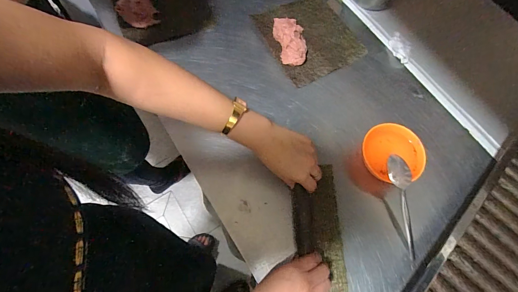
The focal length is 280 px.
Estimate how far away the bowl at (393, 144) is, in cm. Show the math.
Edges: (361, 152), (426, 152)
Physical size ~ 11.2 cm
Size in the image = 426 - 361 = 65 px
Depth = focal length * physical size / size in the image = 280 * 11.2 / 65 = 48.2 cm
